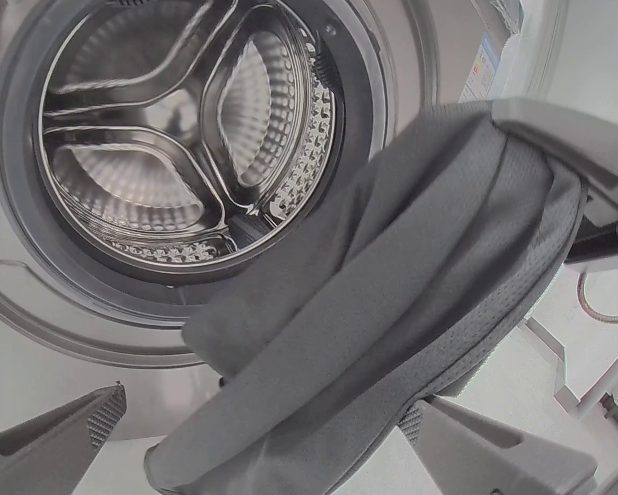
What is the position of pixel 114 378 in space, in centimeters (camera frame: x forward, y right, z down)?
(23.6, -20.8, 14.9)

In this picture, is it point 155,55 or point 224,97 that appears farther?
point 224,97

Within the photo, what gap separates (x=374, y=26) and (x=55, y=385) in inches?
18.58

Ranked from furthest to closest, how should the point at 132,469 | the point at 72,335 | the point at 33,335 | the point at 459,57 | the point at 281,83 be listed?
the point at 281,83
the point at 132,469
the point at 459,57
the point at 72,335
the point at 33,335

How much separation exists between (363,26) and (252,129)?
343 mm

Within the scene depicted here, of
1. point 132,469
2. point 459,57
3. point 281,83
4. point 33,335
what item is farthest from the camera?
point 281,83

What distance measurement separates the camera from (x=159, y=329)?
0.24 m

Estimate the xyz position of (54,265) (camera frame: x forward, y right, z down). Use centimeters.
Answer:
(15.2, -19.0, 1.4)

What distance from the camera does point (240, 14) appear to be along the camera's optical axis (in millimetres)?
355

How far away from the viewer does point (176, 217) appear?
483 millimetres

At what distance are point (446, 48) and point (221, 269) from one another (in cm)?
34.4

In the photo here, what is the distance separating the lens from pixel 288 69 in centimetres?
46.6

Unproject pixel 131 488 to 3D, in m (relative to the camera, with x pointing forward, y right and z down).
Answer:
(0.270, -0.244, 0.369)

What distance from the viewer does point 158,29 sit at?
305mm

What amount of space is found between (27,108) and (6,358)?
236 millimetres

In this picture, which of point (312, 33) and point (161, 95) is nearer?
point (312, 33)

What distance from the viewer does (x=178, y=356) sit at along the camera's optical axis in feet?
0.89

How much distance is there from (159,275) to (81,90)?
0.32 m

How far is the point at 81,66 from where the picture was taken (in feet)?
0.88

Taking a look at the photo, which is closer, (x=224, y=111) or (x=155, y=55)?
(x=155, y=55)

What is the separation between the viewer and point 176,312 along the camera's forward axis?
24.1 cm

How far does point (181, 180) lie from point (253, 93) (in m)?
0.21

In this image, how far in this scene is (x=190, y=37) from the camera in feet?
1.09
